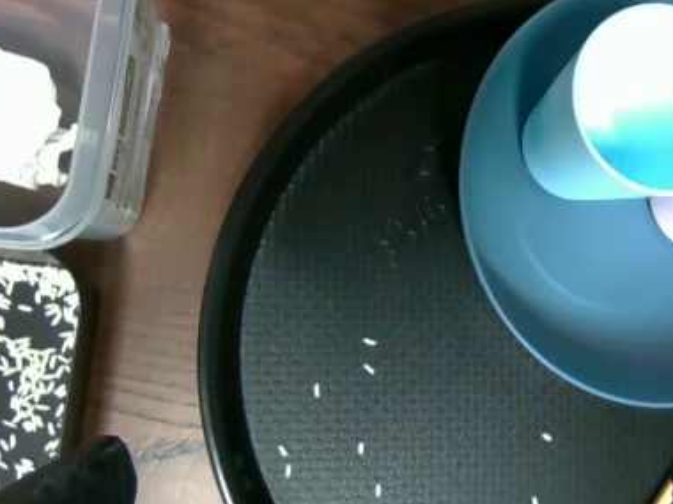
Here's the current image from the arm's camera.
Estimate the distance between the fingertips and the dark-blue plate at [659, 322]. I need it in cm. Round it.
I'd put it at 25 cm.
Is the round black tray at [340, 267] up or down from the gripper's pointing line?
Move the gripper down.
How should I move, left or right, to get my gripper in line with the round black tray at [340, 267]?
Confirmed: left.
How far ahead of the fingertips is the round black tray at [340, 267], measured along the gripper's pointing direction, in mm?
About 182 mm, forward only.
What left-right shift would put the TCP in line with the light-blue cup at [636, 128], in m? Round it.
It comes to 0.11 m to the right.
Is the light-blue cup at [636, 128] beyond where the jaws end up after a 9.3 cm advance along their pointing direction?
Yes.
